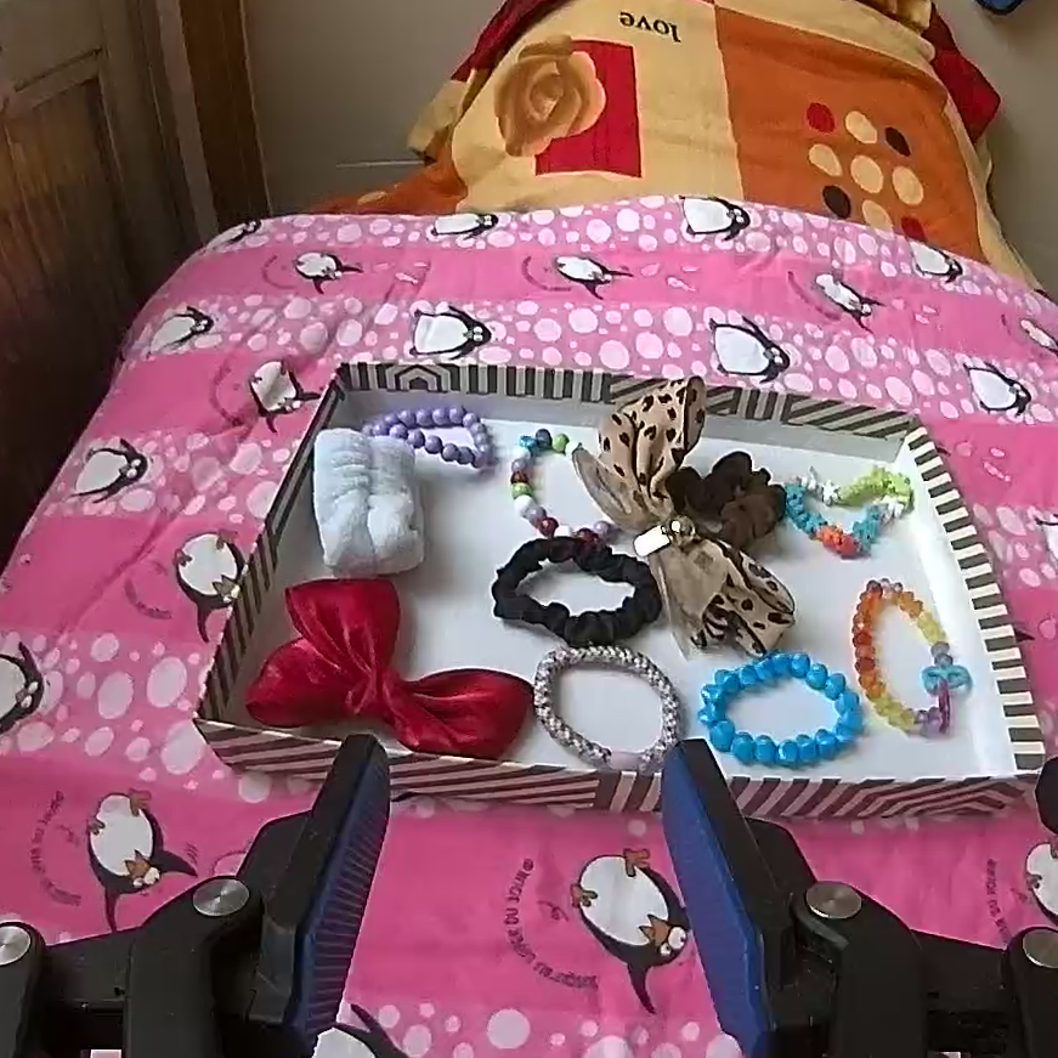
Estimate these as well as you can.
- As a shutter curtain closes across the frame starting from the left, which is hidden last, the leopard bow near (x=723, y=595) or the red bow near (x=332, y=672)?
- the leopard bow
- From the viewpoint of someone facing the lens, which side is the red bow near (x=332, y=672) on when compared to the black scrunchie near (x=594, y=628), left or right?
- right
